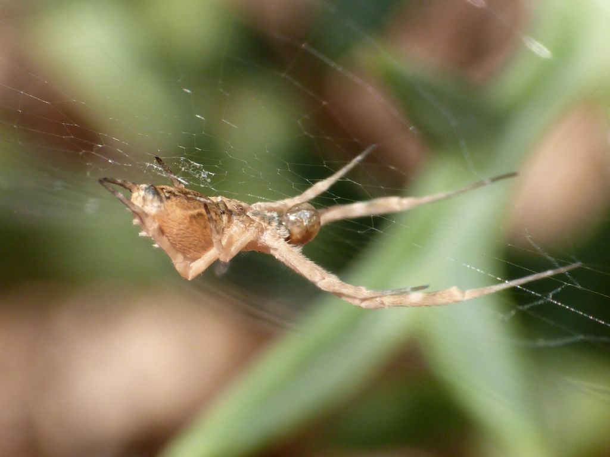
How far is the spider at (279, 232) away from the spot at (275, 378)? (Unit: inches)
=> about 0.3 inches
How far away from the viewer does the spider at (279, 232) sit? (Unit: inches)
=> about 1.3 inches
distance from camera to the spot at (240, 33)? (Unit: inches)
=> about 1.7 inches
How far are the spot at (546, 330) and the spot at (240, 33) from each other? (Unit: inches)
=> about 0.8 inches
Give me the depth of the spot at (607, 393). (Unit: inches)
=> about 1.5 inches
